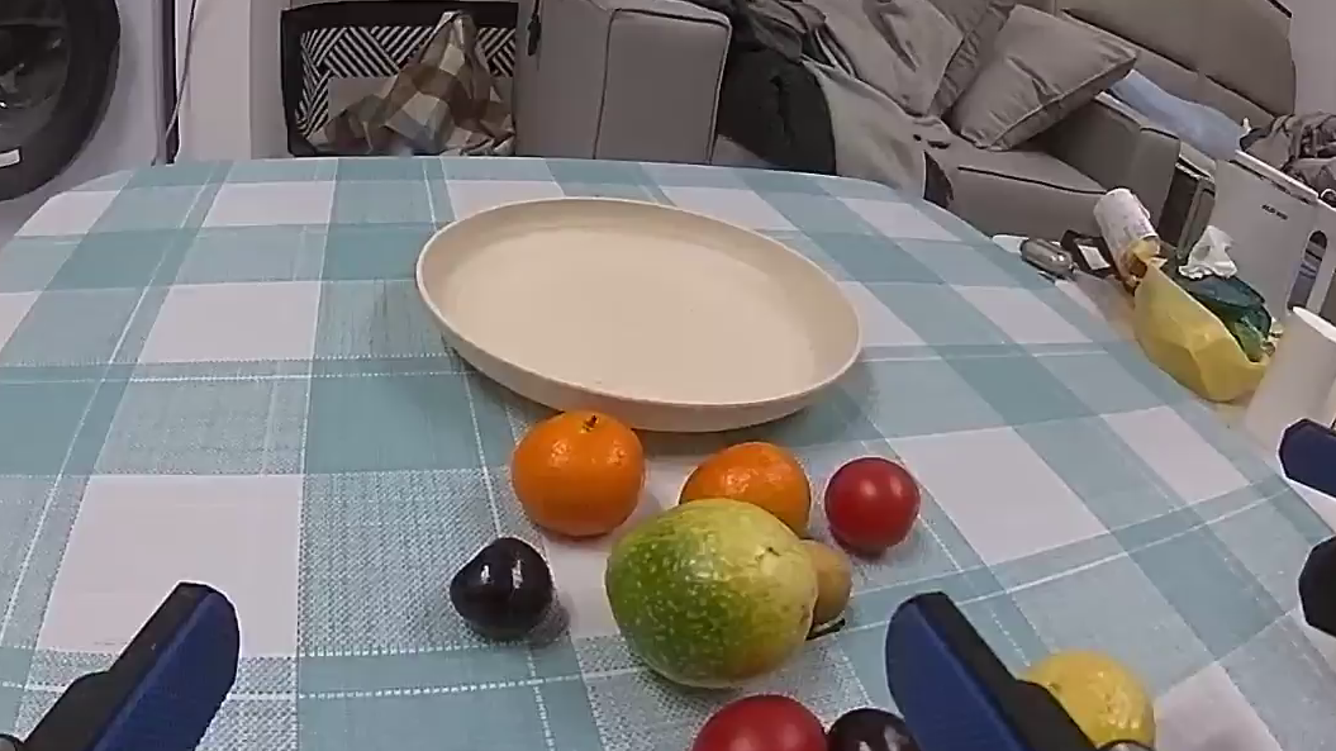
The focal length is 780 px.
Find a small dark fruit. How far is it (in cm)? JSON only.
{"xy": [500, 592], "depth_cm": 19.2}
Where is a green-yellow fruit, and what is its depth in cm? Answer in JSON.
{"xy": [711, 586], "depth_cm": 17.2}
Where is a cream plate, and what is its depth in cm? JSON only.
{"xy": [661, 318], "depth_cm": 35.7}
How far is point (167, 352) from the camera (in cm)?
30.0
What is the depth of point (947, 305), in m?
0.42
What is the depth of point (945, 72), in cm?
128.9
